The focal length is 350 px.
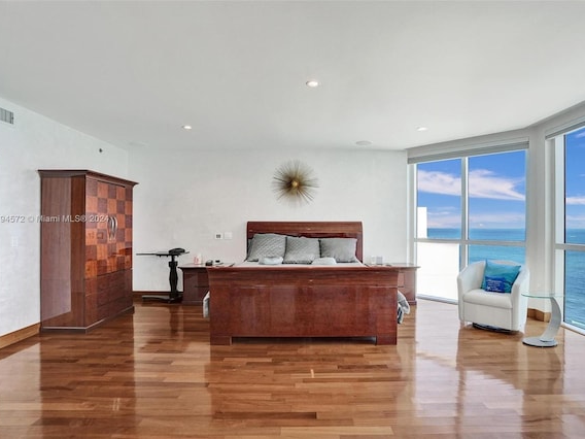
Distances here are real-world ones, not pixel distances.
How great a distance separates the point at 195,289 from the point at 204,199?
5.05 ft

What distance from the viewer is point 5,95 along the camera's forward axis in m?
3.55

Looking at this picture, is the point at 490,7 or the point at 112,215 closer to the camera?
the point at 490,7

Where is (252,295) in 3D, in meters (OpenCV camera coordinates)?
(-0.41, 0.78, 3.62)

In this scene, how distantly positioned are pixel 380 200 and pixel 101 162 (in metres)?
4.50

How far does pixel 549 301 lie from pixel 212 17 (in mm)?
5076

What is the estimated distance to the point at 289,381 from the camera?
2.76m

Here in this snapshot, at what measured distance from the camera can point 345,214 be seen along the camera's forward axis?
5997 mm

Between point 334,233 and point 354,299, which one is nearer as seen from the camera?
point 354,299

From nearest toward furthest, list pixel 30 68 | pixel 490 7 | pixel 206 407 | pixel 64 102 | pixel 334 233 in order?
pixel 490 7, pixel 206 407, pixel 30 68, pixel 64 102, pixel 334 233

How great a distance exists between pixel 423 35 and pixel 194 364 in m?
3.18

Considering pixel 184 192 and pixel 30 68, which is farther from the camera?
pixel 184 192

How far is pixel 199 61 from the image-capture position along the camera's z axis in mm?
2681

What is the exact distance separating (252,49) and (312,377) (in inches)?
100

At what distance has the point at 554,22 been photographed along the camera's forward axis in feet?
6.82

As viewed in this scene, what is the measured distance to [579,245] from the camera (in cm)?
392

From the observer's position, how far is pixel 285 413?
2.29 m

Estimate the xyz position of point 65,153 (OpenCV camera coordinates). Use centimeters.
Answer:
(-294, -86, 465)

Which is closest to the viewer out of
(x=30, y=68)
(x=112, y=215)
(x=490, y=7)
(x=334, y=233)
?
(x=490, y=7)

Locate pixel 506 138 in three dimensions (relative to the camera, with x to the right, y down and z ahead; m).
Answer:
(3.04, -1.15, 4.82)

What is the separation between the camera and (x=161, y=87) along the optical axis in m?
3.21

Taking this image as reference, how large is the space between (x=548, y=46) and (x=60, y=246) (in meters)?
5.13

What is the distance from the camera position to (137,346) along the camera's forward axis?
3673 millimetres
